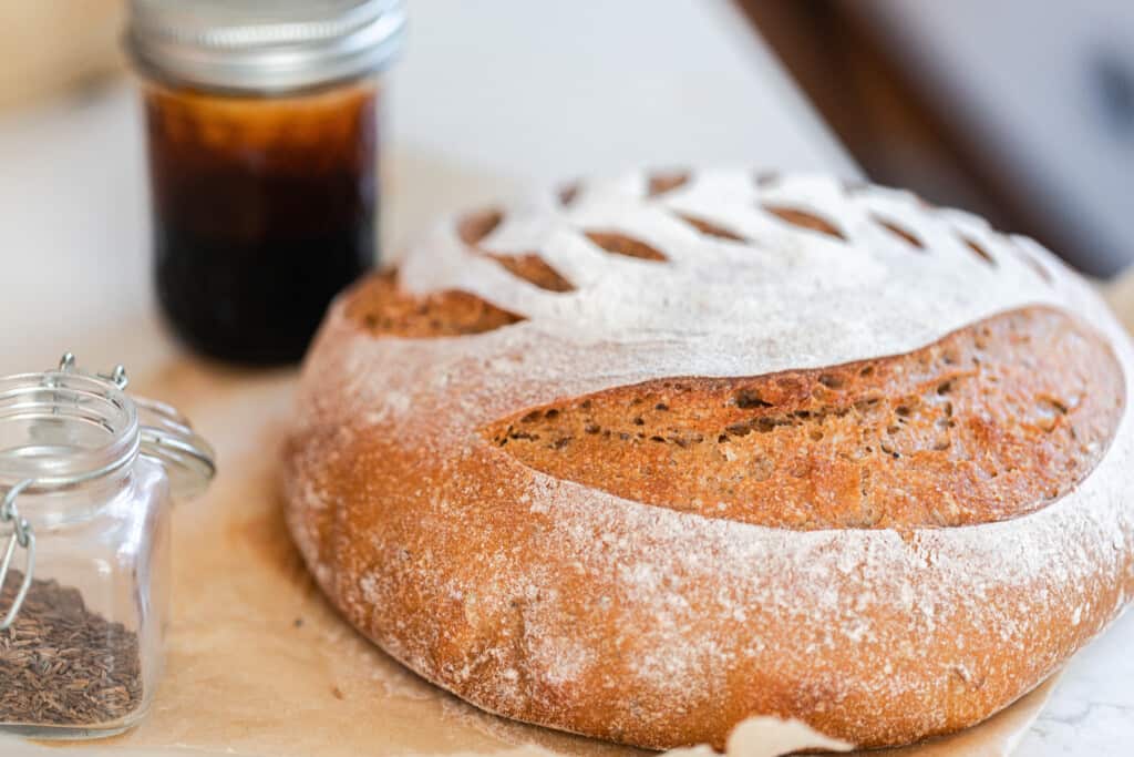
**Question:** Before I pick it up, is the dark molasses liquid wider than 1 inch?
**Answer:** yes

**Question:** What distance separates the dark molasses liquid from the camera? A rough figure will do.
**Answer:** The dark molasses liquid sits about 21 inches away.

